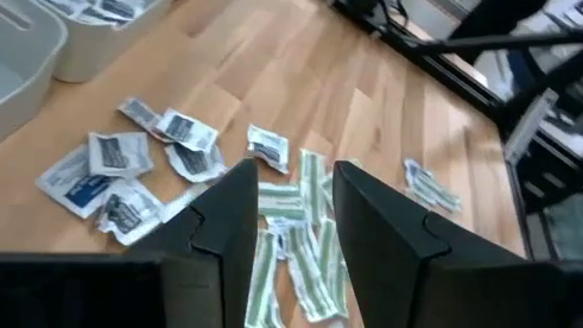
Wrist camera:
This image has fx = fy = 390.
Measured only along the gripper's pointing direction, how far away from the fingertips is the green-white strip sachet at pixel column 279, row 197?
About 235 mm.
